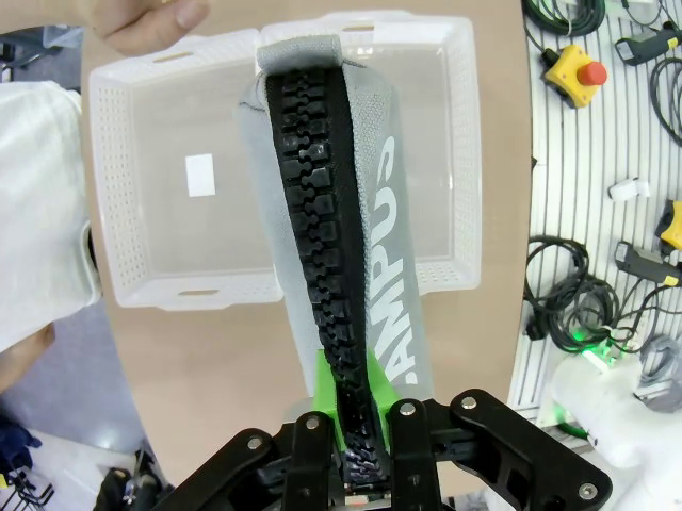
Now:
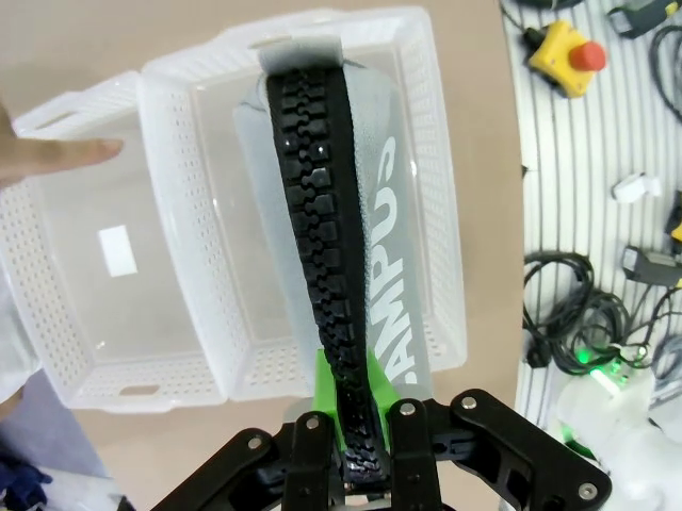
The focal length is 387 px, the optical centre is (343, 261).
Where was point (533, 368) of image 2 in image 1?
[532, 340]
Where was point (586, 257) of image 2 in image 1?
[583, 245]
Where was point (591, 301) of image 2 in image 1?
[586, 285]
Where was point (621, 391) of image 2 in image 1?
[610, 369]
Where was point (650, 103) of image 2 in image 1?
[647, 120]
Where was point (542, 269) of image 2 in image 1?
[544, 251]
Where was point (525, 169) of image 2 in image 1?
[535, 162]
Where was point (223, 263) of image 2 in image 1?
hidden
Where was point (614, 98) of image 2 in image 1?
[615, 113]
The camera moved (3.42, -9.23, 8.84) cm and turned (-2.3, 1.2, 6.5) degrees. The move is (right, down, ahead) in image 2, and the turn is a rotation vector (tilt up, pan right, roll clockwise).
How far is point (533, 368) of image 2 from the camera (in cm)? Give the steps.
In image 1: (532, 340)
Lens distortion: too large to triangulate
Depth ≈ 56.4 cm
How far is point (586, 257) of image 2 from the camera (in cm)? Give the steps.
In image 1: (583, 245)
Lens distortion: too large to triangulate
Depth ≈ 50.8 cm
